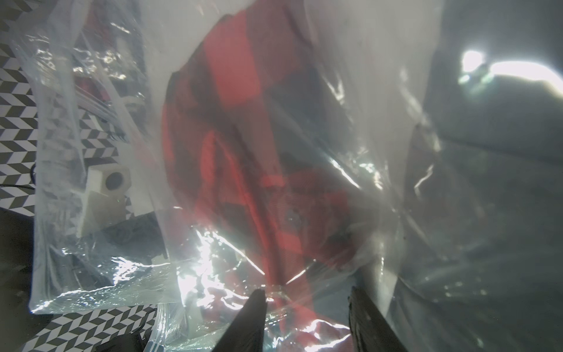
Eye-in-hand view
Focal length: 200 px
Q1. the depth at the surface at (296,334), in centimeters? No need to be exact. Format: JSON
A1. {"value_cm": 13}

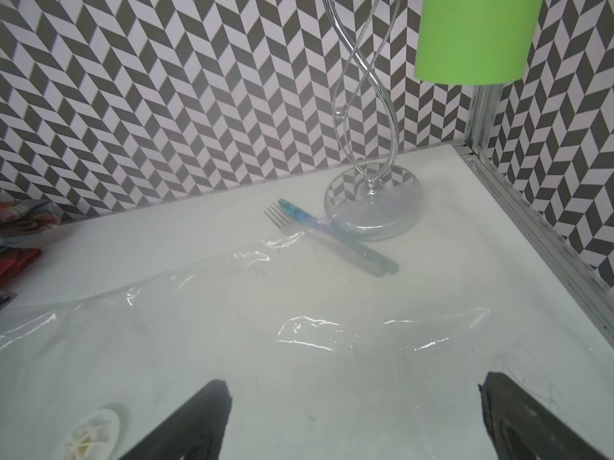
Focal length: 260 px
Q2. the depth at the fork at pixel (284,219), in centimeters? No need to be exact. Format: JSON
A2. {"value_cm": 40}

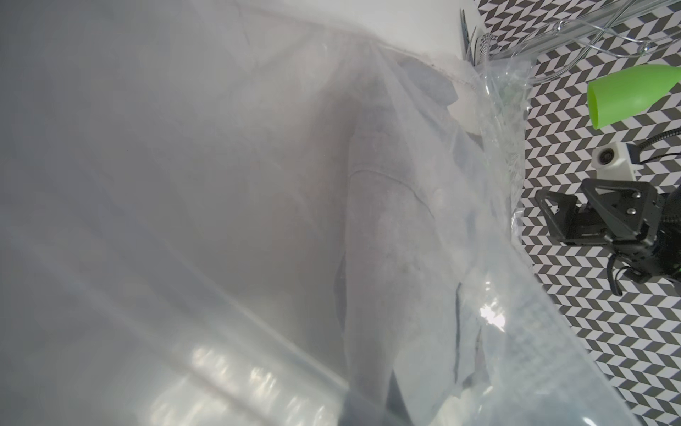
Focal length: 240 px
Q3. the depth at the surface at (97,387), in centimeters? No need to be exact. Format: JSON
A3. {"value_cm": 8}

